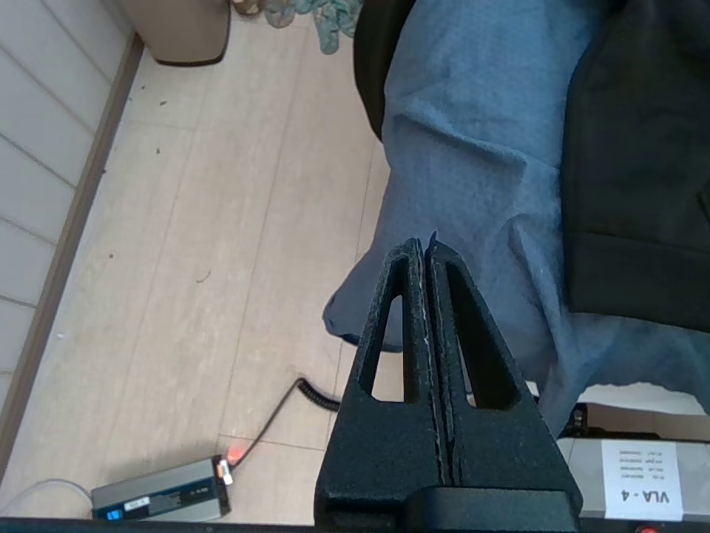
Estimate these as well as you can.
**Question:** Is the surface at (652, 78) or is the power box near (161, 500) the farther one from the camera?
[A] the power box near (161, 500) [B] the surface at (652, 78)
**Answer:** [A] the power box near (161, 500)

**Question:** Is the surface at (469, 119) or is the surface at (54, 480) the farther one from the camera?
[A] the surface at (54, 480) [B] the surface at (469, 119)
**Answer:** [A] the surface at (54, 480)

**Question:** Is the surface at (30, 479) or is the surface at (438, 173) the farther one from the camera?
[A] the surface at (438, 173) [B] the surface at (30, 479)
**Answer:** [B] the surface at (30, 479)

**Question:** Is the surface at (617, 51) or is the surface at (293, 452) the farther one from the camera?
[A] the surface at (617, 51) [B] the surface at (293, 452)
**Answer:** [B] the surface at (293, 452)

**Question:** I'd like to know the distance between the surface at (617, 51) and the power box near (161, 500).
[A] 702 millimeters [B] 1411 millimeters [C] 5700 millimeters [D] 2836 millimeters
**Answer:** [A] 702 millimeters

